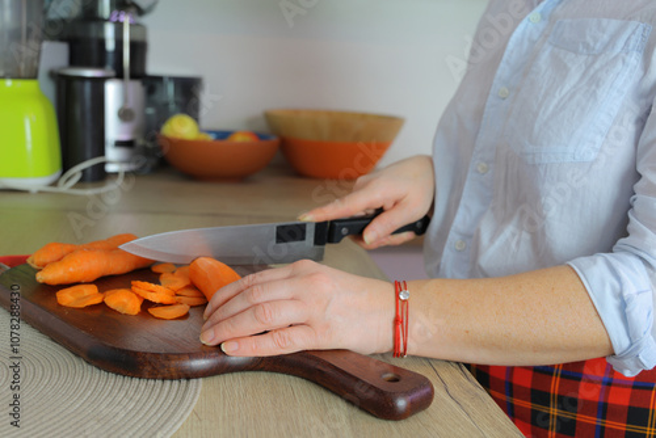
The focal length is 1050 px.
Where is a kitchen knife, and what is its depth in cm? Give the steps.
Position in the image: (255, 240)
Edges: (121, 248), (425, 227)
Size in pixels = √((425 - 121)² + (248 - 227)²) = 305 px
Real size ≈ 30.4 cm
Depth = focal length × real size / size in pixels = 1050 × 30.4 / 305 = 104.7 cm
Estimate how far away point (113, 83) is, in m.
1.53
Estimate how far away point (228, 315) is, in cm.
87.0
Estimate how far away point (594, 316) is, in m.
0.86
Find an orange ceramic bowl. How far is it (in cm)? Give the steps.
Position in the image: (333, 140)
Edges: (272, 130), (391, 143)
Size in pixels = √((391 - 272)² + (143 - 130)²) = 120 px
Real size ≈ 18.9 cm
Depth = focal length × real size / size in pixels = 1050 × 18.9 / 120 = 165.4 cm
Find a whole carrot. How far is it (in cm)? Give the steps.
Position in the image: (89, 266)
Edges: (37, 274), (151, 260)
Size in pixels = √((151 - 37)² + (274 - 260)²) = 115 px
Real size ≈ 10.5 cm
Depth = focal length × real size / size in pixels = 1050 × 10.5 / 115 = 95.9 cm
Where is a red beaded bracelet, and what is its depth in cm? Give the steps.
Position in the image: (400, 319)
Edges: (399, 357), (403, 281)
Size in pixels = √((403 - 399)² + (357 - 281)²) = 76 px
Real size ≈ 6.4 cm
Depth = focal length × real size / size in pixels = 1050 × 6.4 / 76 = 88.4 cm
